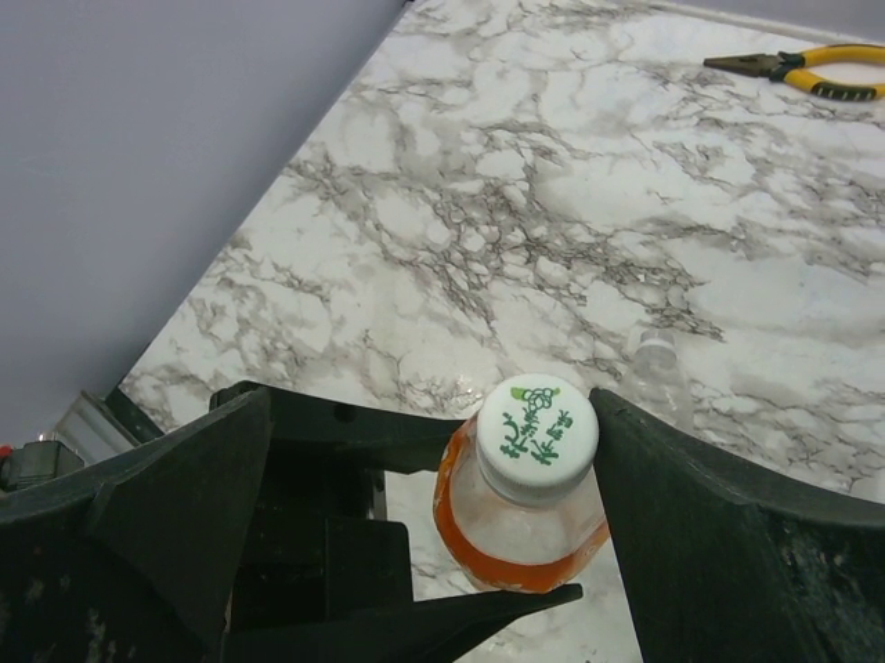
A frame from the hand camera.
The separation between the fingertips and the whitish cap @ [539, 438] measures 3.6 cm.
